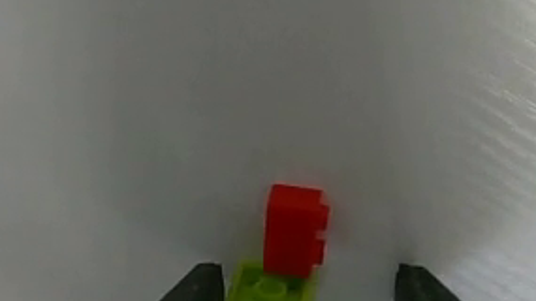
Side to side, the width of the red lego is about 1.1 cm.
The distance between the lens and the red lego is 14.0 cm.
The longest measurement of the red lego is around 1.8 cm.
